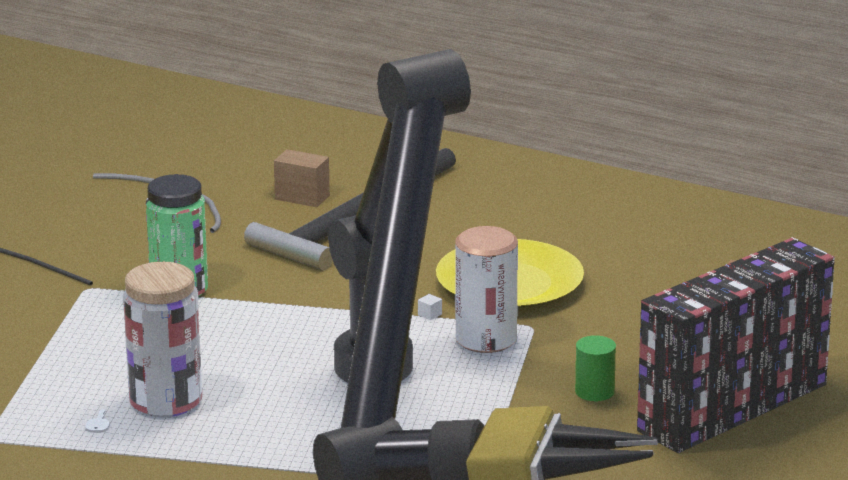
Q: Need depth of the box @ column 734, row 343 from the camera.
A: Its depth is about 2.80 m.
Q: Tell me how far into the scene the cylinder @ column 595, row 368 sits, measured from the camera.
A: 2.88 m.
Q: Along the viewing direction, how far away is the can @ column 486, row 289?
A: Maybe 2.95 m.
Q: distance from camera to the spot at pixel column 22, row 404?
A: Looks like 2.90 m.
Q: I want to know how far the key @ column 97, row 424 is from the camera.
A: The camera is 2.85 m from the key @ column 97, row 424.
